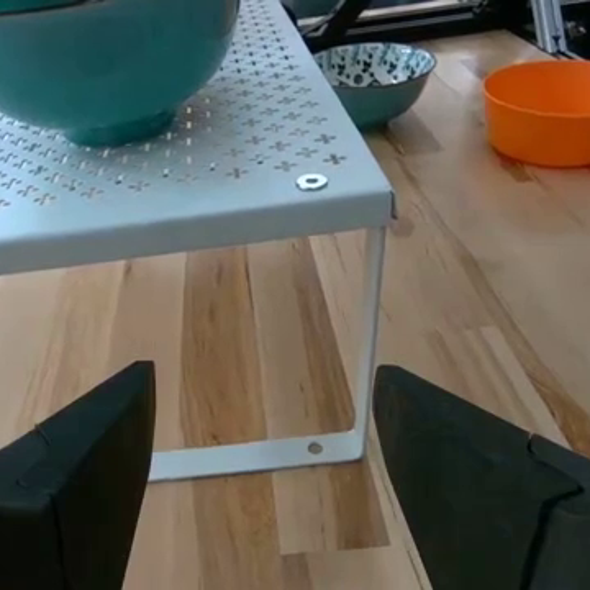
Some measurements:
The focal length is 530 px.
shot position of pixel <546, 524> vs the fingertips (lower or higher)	Lower.
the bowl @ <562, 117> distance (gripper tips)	0.377m.
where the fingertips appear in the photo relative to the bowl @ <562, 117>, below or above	Below.
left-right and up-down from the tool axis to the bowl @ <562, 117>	0.226m right and 0.050m up.
